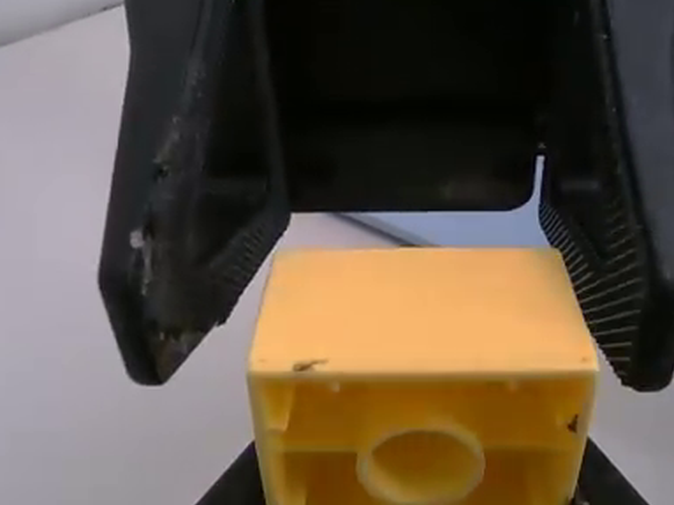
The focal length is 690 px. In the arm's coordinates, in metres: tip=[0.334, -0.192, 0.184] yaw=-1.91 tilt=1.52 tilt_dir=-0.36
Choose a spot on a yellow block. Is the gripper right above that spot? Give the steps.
Yellow block: at (426, 310)
Spot straight below the gripper: (418, 458)
Gap right in the picture ≈ -0.009 m
Gap up in the picture ≈ -0.008 m (measured in the arm's xy plane; from this camera angle, the point appears above the landing spot)
Picture right, in the arm's axes = (cos(yaw), sin(yaw)) = (cos(-1.91), sin(-1.91)) = (-0.333, -0.943)
Picture up, in the arm's axes = (-sin(yaw), cos(yaw)) = (0.943, -0.333)
Move = gap right × picture right + gap up × picture up = -0.009 × (-0.333, -0.943) + (-0.008) × (0.943, -0.333) = (-0.005, 0.011) m
Target = tip + move = (0.334, -0.192) + (-0.005, 0.011) = (0.329, -0.181) m
Length of the move = √((-0.005)² + 0.011²) = 0.012 m
Lined up (within 0.02 m)? 0.012 < 0.02, so yes
